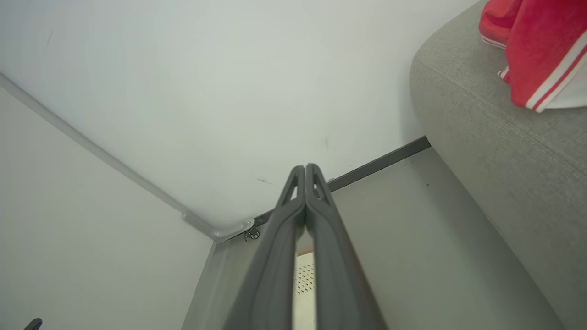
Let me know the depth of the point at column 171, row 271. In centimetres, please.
Around 72.6 cm.
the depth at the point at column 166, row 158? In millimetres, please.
Around 733 mm.
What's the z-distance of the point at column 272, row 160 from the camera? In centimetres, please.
Around 71.9 cm.
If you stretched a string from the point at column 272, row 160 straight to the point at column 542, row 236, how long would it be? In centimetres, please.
Around 60.0 cm.
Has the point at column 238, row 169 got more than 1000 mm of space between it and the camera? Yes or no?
No.
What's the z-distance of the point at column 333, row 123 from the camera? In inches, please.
Around 24.7 in.
